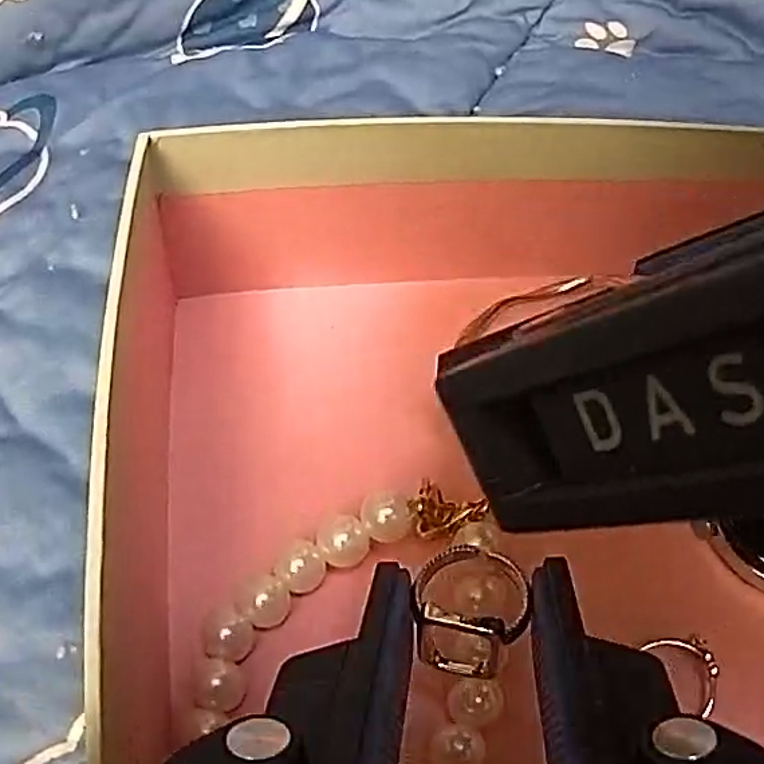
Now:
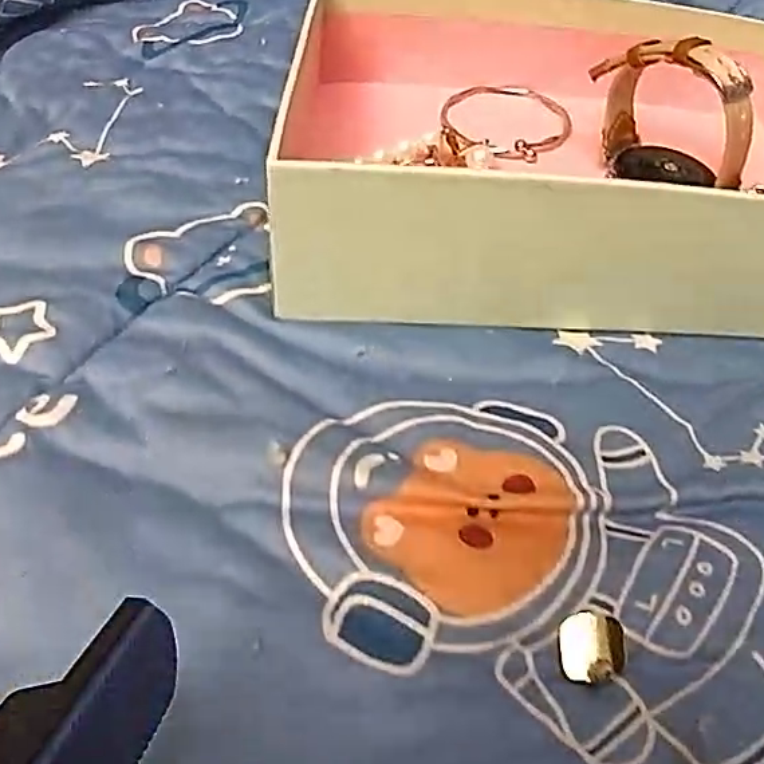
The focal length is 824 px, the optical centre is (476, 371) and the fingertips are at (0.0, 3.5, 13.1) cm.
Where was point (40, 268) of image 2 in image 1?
out of view
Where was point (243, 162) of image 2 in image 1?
[60, 584]
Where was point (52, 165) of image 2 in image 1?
out of view
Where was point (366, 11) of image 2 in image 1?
[232, 188]
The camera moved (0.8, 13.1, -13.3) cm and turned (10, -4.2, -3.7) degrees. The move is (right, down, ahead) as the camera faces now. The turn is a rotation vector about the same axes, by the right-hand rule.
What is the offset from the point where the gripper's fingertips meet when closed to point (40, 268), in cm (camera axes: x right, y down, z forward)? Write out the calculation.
Match in image 1: out of view, so can't triangulate
Estimated depth ~ 21.0 cm
Right of the camera ~ -12.4 cm
Down from the camera ~ -2.9 cm
Offset = (right, down, depth) - fingertips = (-12.4, -2.9, 21.0) - (0.0, 3.5, 13.1) = (-12.4, -6.4, 7.9) cm
Would the fingertips close on that exact spot? no
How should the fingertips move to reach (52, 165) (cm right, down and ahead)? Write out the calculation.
Match in image 1: out of view, so can't triangulate
Estimated depth ~ 24.4 cm
Right of the camera ~ -14.2 cm
Down from the camera ~ -6.9 cm
Offset = (right, down, depth) - fingertips = (-14.2, -6.9, 24.4) - (0.0, 3.5, 13.1) = (-14.2, -10.4, 11.3) cm
Would the fingertips close on that exact spot? no
